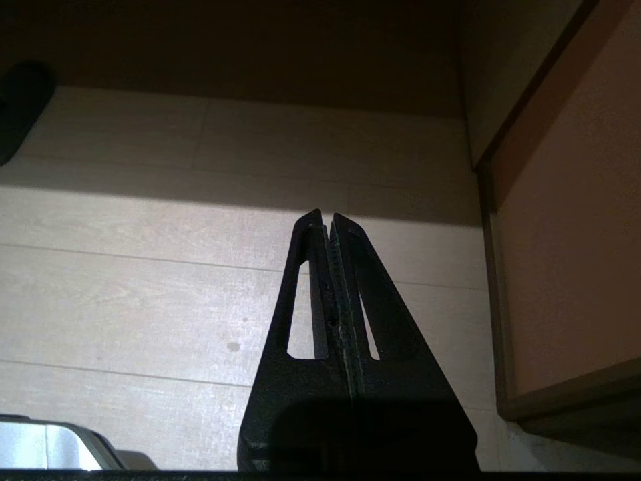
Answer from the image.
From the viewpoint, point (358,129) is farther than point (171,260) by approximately 16.3 cm.
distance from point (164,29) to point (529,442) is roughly 111.7 cm
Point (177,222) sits 78.5 cm from the camera.
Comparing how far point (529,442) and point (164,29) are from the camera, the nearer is point (529,442).
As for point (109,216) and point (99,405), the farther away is point (109,216).
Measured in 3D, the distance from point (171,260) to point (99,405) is 25.5 cm.
